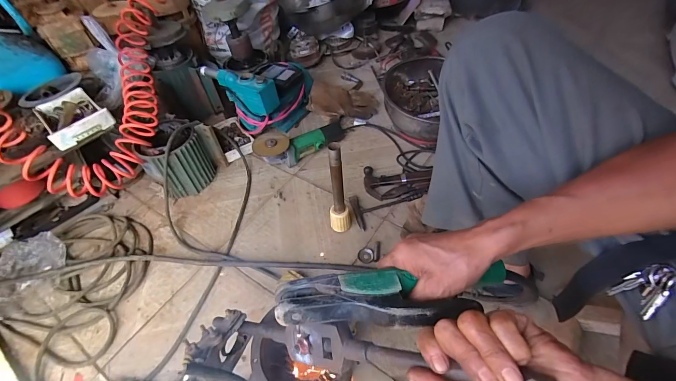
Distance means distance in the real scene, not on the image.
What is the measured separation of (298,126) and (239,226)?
0.413m

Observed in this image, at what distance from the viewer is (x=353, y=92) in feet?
3.574

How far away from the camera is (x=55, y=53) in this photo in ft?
3.223

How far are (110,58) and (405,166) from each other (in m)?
0.880

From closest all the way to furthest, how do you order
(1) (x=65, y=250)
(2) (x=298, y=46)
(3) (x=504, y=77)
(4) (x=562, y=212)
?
(4) (x=562, y=212) → (3) (x=504, y=77) → (1) (x=65, y=250) → (2) (x=298, y=46)

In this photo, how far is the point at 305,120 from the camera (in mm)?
1083

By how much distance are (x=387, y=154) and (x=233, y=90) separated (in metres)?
0.474

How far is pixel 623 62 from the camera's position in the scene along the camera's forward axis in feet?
4.082

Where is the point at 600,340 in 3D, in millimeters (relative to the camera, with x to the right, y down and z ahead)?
(474, 270, 576)

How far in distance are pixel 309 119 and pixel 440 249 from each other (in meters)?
0.840

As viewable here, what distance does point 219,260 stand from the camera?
736 mm

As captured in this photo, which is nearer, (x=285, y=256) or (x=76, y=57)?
(x=285, y=256)

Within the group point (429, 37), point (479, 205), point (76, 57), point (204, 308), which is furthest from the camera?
point (429, 37)

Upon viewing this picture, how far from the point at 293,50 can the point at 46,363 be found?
1174mm

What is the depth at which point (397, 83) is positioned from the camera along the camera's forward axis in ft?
3.497

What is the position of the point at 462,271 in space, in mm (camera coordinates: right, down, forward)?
(125, 81, 322)

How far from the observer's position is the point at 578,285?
0.370 meters

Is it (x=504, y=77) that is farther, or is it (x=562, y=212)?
(x=504, y=77)

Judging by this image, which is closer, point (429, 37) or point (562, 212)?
point (562, 212)

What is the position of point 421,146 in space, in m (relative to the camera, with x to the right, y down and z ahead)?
(0.249, -0.132, 0.956)

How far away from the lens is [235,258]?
2.420 feet

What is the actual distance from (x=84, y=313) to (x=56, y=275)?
14.0 cm

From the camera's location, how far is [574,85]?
13.86 inches
